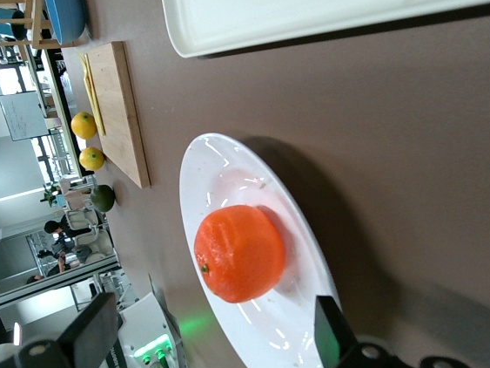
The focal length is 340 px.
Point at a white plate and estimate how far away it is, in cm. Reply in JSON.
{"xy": [268, 330], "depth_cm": 29.1}
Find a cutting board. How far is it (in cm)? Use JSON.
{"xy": [121, 142], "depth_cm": 62.2}
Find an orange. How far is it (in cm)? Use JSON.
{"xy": [239, 249], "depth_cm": 22.5}
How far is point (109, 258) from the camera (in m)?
1.471
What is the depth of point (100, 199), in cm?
96.2
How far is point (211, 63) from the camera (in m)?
0.288
